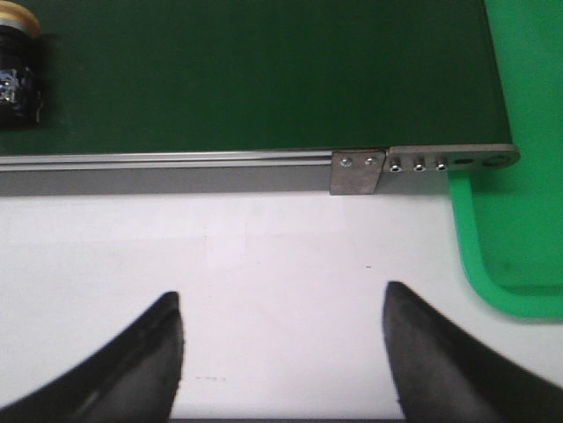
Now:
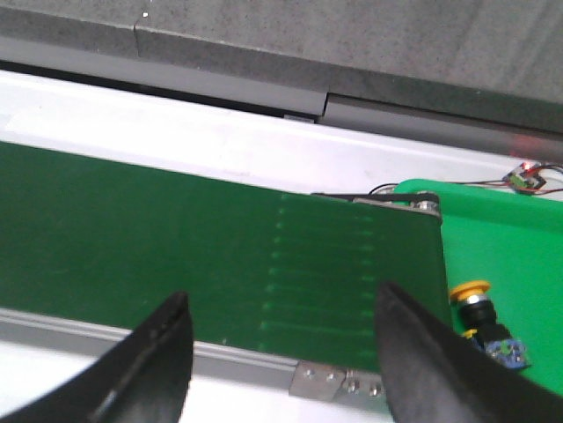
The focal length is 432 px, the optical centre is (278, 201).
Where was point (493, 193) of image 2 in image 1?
out of view
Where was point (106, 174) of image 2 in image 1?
out of view
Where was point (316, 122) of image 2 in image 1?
out of view
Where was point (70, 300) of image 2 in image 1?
[84, 136]
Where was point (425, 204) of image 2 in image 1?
out of view
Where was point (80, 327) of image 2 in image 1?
[102, 160]
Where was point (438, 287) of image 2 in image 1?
[482, 45]
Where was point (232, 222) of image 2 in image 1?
[233, 23]
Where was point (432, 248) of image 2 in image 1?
[471, 4]
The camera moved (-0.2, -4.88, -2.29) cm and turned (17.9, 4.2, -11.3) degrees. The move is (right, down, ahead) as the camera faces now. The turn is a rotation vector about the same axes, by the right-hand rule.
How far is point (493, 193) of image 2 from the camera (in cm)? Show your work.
Match in image 1: out of view, so can't triangulate
Depth: about 45.6 cm
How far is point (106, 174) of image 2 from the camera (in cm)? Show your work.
Match in image 1: out of view, so can't triangulate
Depth: about 37.0 cm
